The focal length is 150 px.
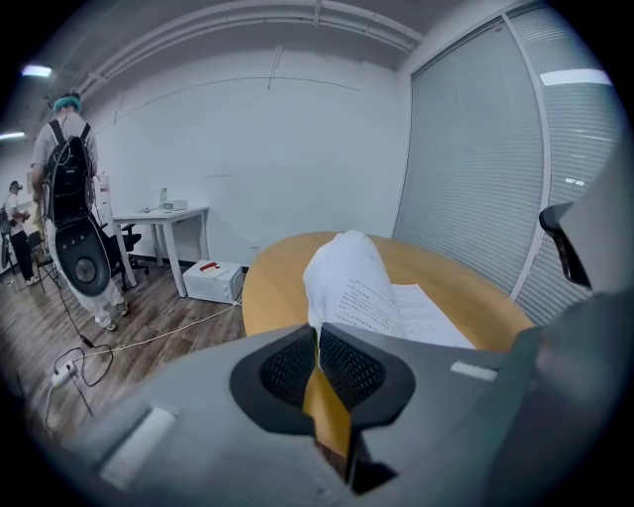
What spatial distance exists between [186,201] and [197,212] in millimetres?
154

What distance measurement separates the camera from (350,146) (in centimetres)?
132.1

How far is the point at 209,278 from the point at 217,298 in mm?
206

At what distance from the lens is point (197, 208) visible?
3.978 ft

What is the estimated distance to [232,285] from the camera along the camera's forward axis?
3.856 ft

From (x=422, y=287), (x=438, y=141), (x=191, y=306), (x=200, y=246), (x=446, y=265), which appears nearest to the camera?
(x=422, y=287)

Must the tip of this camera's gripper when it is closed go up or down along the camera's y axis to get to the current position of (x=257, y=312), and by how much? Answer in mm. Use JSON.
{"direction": "down", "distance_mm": 50}

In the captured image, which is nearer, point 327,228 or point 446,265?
point 446,265

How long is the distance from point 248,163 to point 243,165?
55 mm

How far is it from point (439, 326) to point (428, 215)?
1.05 meters

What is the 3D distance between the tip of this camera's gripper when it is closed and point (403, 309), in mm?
223

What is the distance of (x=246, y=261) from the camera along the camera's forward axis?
163.4cm

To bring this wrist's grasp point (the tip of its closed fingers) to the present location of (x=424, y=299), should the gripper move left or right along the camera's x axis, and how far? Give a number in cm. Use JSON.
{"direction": "right", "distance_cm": 23.8}

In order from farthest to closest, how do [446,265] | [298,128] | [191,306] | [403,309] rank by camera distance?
[298,128] > [191,306] > [446,265] > [403,309]

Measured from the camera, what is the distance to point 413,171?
1084mm

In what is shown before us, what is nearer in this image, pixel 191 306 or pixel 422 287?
pixel 422 287

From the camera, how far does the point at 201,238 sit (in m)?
1.45

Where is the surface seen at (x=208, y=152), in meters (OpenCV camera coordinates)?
(-1.120, -1.038, 1.165)

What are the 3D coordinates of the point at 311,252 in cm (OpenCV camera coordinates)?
(-2.0, -0.2, 52.3)

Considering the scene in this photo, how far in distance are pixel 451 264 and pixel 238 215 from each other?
1.78 meters

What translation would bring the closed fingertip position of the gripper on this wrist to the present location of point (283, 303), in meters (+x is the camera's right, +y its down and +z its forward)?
(-0.071, 0.042, 0.158)

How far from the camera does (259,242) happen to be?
1573 millimetres

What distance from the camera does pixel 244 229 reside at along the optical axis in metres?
1.50

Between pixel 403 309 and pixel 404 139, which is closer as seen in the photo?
pixel 403 309

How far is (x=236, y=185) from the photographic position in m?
1.34

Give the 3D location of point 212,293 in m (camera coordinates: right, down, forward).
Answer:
(-0.922, 0.363, 1.136)

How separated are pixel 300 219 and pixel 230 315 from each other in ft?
3.69
